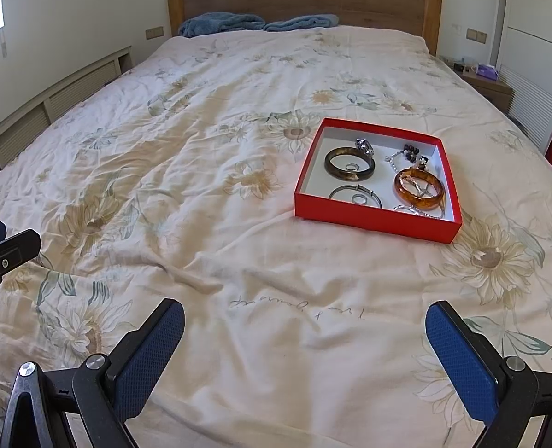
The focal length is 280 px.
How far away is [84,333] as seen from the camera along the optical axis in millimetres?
235

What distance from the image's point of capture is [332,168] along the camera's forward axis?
15.81 inches

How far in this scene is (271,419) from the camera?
18.3 cm

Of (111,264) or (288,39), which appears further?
(288,39)

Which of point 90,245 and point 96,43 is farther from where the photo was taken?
point 96,43

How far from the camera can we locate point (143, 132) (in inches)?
22.59

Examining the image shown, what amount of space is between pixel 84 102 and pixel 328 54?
1.098 m

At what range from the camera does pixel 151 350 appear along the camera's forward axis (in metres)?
0.080

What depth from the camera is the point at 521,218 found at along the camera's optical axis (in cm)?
29.6

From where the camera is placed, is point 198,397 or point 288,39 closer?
point 198,397

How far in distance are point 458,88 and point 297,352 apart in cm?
96.4

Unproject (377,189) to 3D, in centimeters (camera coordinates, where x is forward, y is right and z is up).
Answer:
(38.0, 14.1, 4.9)

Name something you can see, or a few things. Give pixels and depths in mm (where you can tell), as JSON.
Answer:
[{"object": "thin silver bangle", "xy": [356, 189]}, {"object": "chain", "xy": [405, 157]}, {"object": "bed", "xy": [207, 228], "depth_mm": 355}, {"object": "dark bangle", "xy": [349, 166]}, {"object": "amber bangle", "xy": [419, 188]}, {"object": "red tray", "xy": [372, 224], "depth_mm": 319}]

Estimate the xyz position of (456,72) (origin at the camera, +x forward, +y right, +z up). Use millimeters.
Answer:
(1287, 1073, 926)

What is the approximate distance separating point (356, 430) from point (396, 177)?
0.330m

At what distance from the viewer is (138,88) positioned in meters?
0.916

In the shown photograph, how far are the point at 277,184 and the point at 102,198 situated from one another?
0.961 ft

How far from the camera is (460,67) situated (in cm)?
135.3
